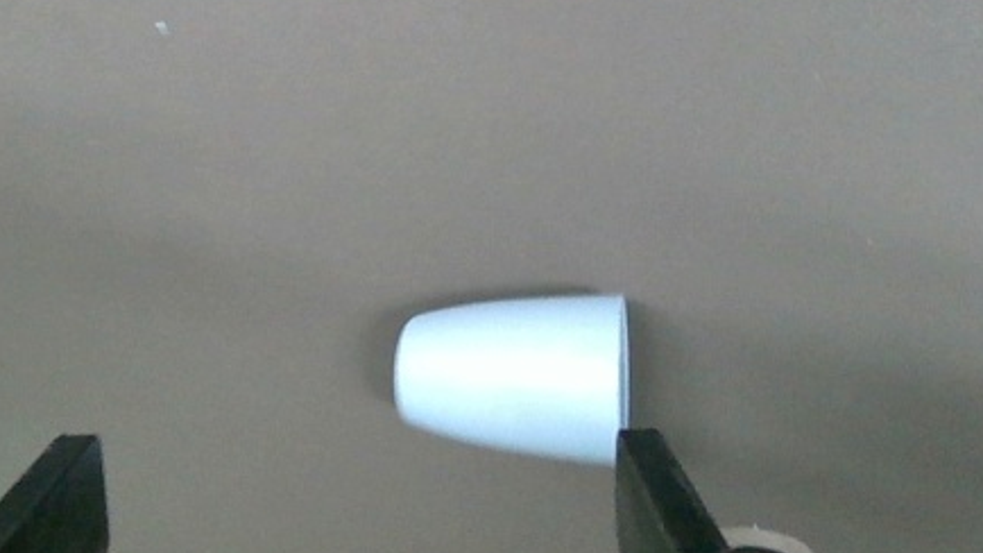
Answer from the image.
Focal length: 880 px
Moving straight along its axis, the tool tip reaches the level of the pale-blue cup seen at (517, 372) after twenty-three centimetres.
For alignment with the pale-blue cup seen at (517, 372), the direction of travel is right.
